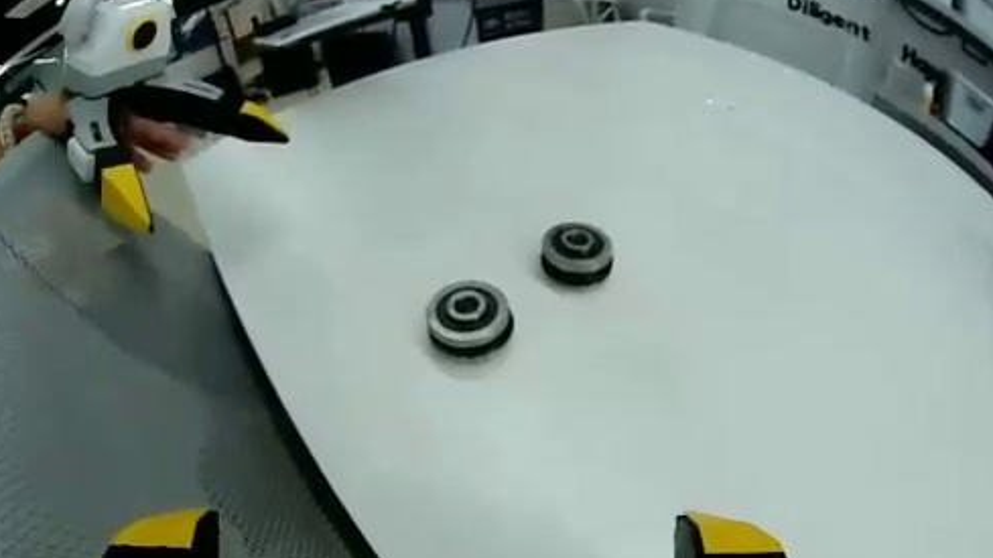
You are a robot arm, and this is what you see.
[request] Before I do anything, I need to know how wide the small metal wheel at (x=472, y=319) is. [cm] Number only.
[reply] 4.2
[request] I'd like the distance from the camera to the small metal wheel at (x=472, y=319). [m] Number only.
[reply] 0.204
